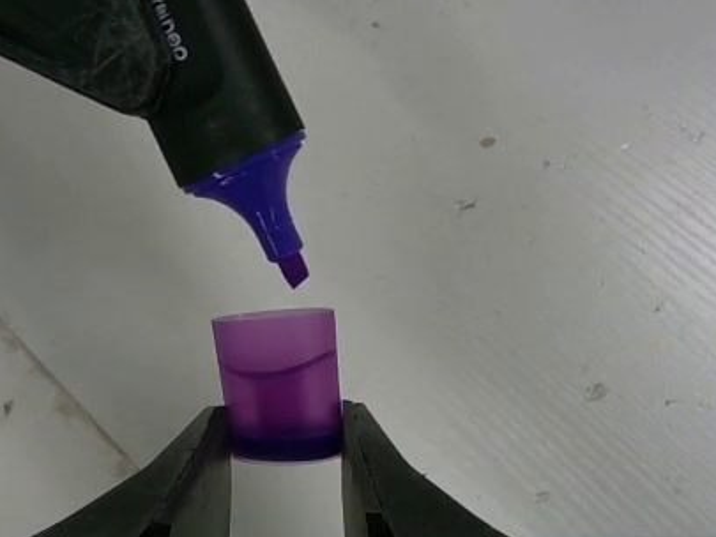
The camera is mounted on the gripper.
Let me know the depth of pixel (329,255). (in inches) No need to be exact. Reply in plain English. The camera sees pixel (329,255) at a depth of 12in.
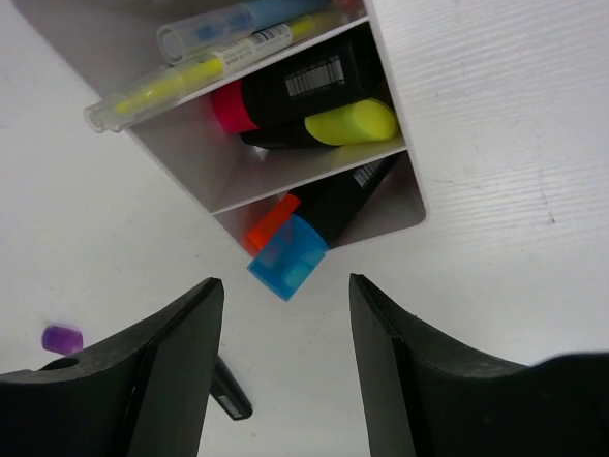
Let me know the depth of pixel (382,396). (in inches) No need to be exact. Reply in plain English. The camera sees pixel (382,396) at a depth of 4in.
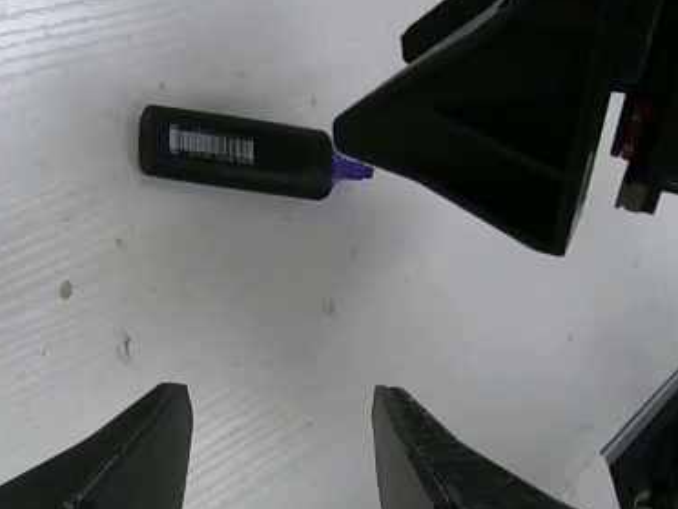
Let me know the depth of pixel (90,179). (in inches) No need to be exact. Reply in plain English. The camera sees pixel (90,179) at a depth of 9in.
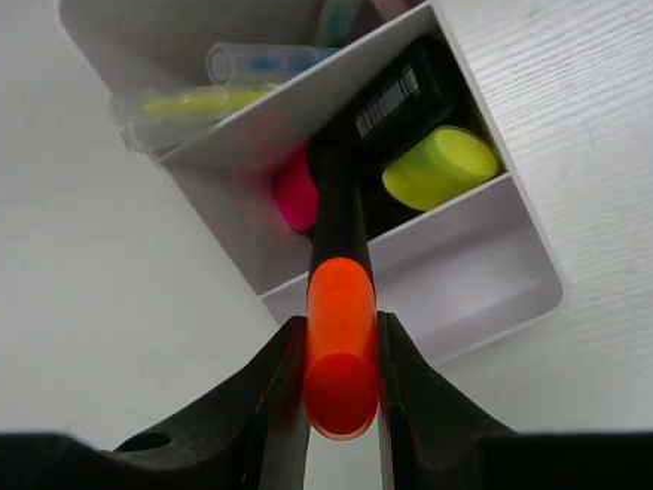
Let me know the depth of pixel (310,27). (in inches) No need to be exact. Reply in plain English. The camera sees pixel (310,27) at a depth of 9in.
